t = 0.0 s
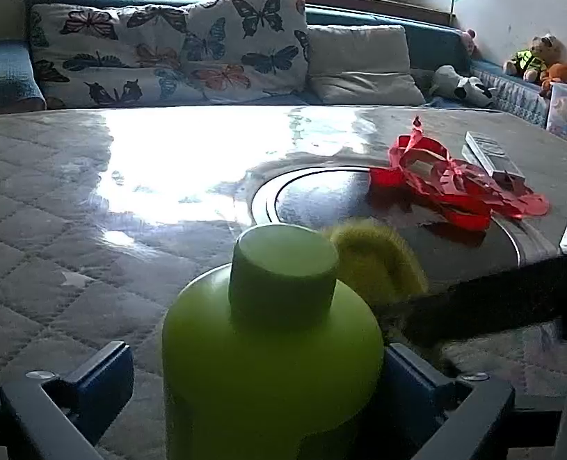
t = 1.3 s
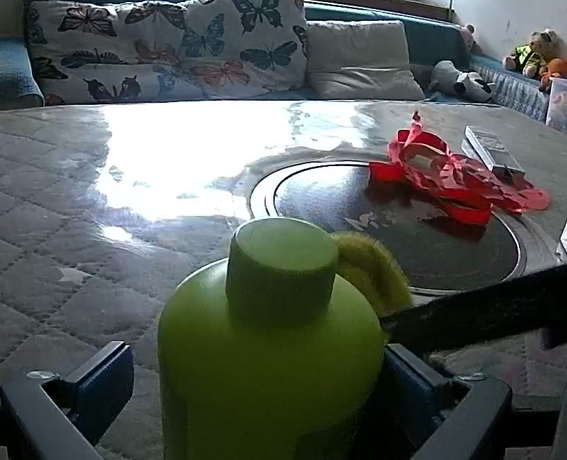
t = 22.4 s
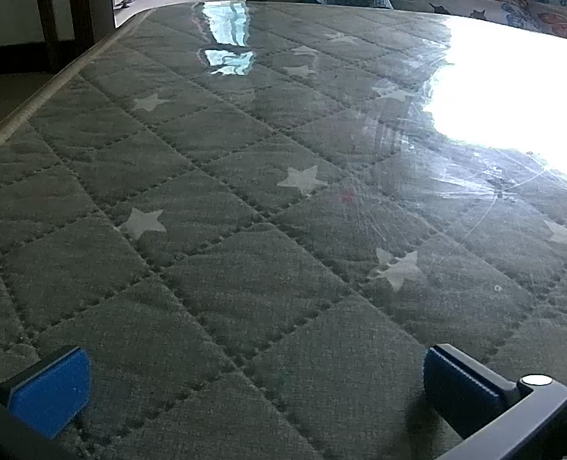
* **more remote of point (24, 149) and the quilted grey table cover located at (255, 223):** Point (24, 149).
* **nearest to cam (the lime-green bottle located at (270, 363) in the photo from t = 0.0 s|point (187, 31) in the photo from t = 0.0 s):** The lime-green bottle located at (270, 363) in the photo from t = 0.0 s.
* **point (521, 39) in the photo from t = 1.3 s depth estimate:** 2.428m.
